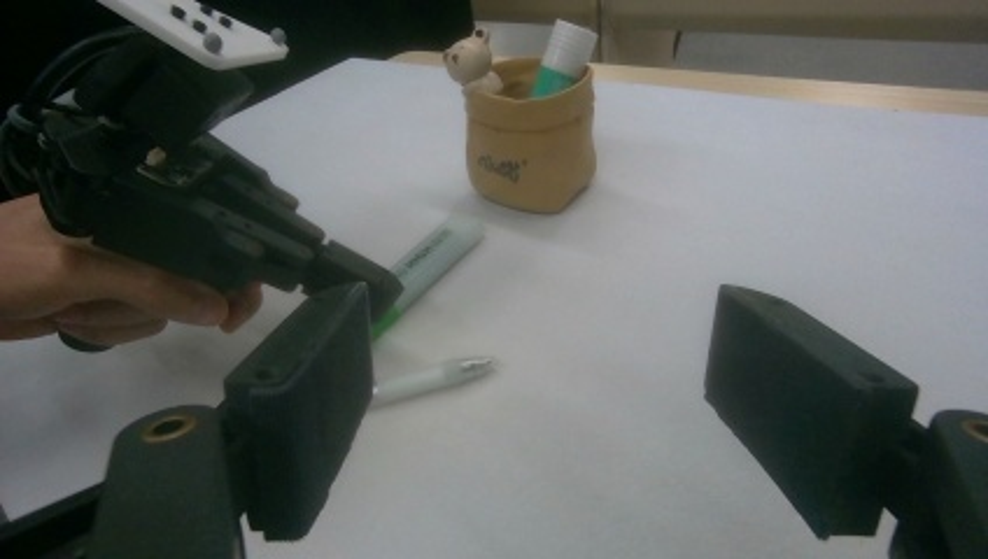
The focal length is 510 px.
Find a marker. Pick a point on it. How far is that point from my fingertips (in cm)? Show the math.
Where the fingertips would meet: pixel (533, 309), depth ≈ 11.2 cm
Marker: pixel (443, 248), depth ≈ 29.4 cm
Ahead = object depth - fingertip depth = 29.4 - 11.2 = 18.2 cm
Right of the fingertips ≈ -3.7 cm
Down from the fingertips ≈ -2.5 cm
Distance = √(ahead² + right² + down²) = √(18.2² + (-3.7)² + (-2.5)²) = 18.7 cm
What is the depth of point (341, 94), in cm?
55.8
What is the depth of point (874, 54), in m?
1.909
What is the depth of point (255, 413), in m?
0.064
